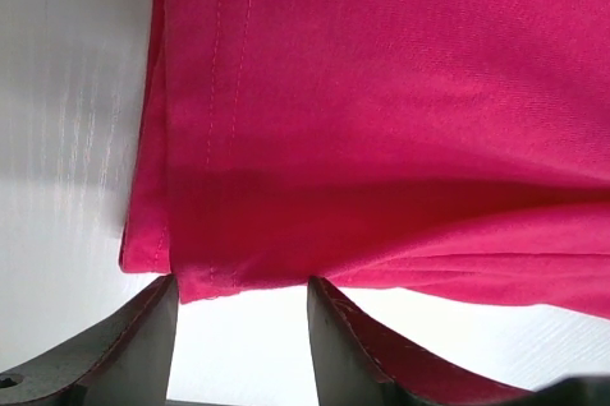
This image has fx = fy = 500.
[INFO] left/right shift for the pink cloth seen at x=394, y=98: Right: 4 centimetres.
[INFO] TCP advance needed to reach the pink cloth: 3 centimetres.
